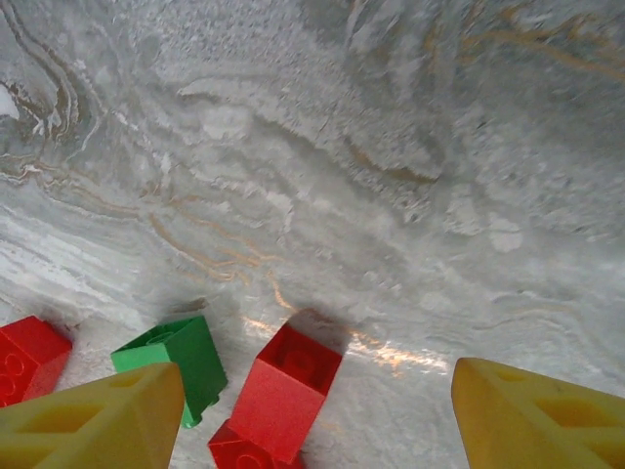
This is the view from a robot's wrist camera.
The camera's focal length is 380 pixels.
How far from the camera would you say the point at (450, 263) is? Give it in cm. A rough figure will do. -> 15 centimetres
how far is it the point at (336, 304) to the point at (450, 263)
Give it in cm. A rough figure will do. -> 5 centimetres
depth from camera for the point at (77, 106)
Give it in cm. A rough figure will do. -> 19 centimetres
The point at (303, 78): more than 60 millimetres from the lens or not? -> yes
